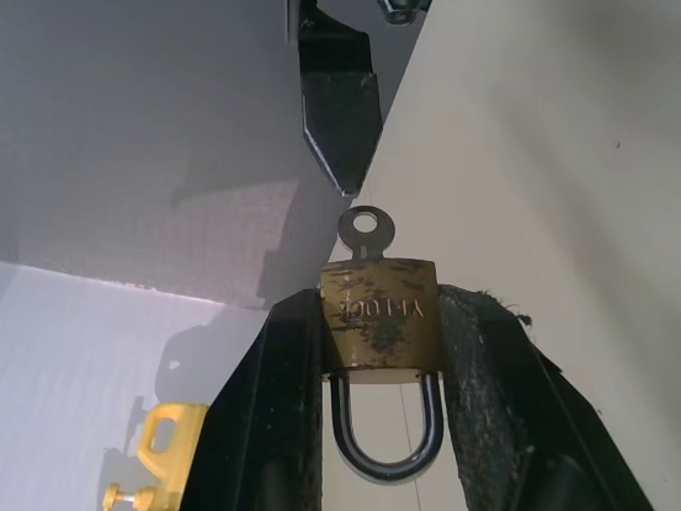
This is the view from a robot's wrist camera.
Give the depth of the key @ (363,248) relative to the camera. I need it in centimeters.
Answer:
10.8
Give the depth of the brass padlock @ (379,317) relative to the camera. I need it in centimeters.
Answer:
9.1
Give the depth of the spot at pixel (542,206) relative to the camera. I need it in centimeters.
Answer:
25.1
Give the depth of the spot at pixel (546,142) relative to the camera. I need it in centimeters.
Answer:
26.0
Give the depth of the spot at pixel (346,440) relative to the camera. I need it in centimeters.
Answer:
8.5
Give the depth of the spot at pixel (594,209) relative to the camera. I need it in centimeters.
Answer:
21.5
